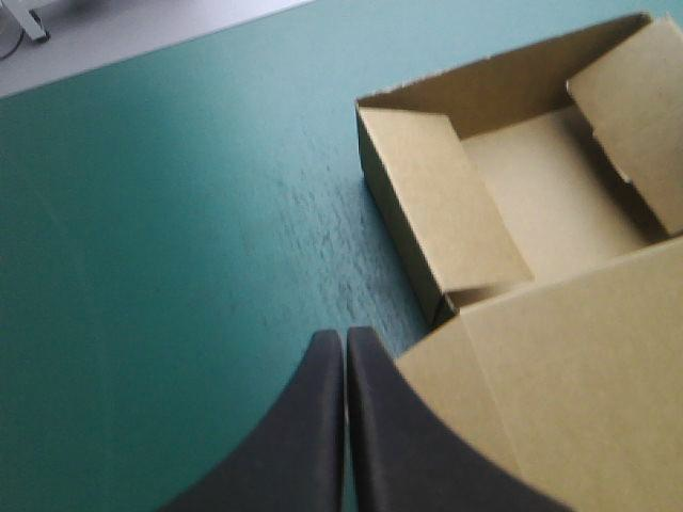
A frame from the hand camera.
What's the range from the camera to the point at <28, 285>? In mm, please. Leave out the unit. 520
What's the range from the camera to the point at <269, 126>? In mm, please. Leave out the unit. 592
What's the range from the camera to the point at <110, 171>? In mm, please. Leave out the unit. 579
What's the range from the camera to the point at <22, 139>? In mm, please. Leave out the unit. 611
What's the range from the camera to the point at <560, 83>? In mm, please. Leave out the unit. 521
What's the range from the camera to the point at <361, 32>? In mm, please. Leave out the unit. 651
